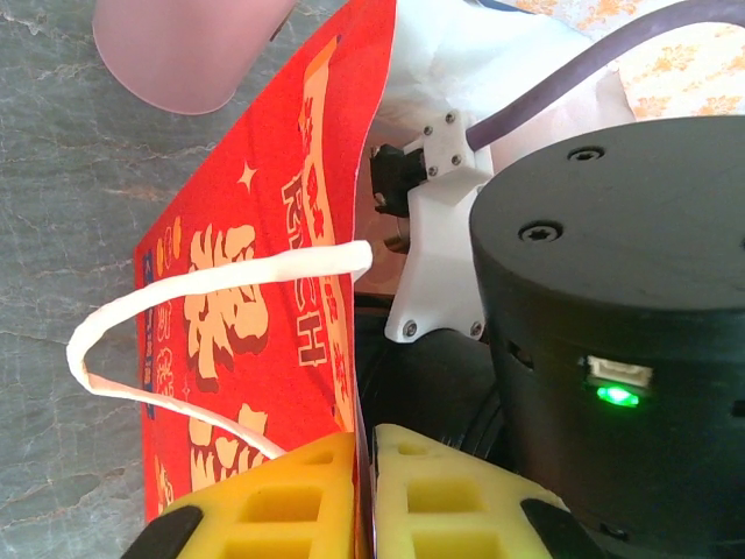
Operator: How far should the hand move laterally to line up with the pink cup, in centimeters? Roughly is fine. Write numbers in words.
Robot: left: twelve centimetres
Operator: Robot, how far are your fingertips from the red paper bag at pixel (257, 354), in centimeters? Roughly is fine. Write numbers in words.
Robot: six centimetres
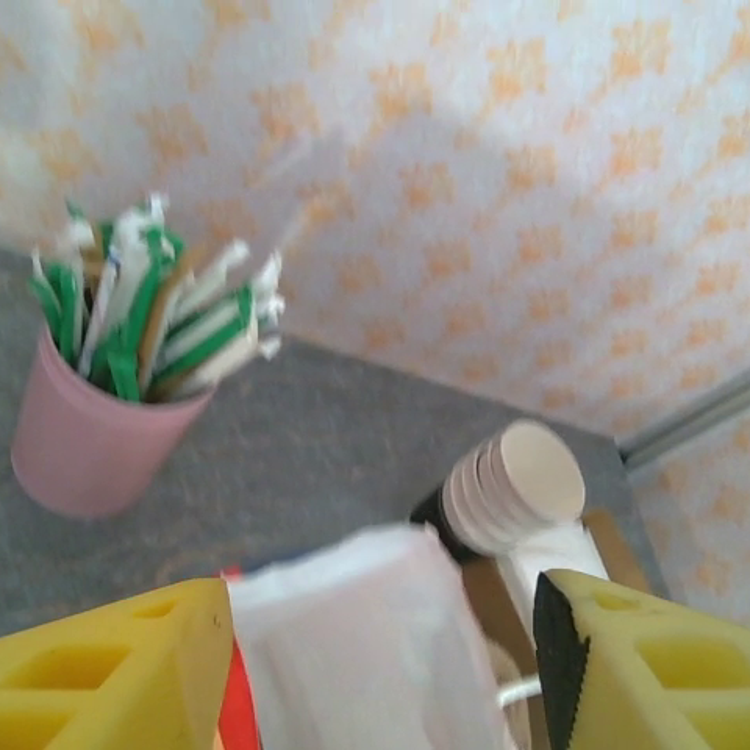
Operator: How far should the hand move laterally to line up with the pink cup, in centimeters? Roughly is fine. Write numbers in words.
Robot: left: nineteen centimetres
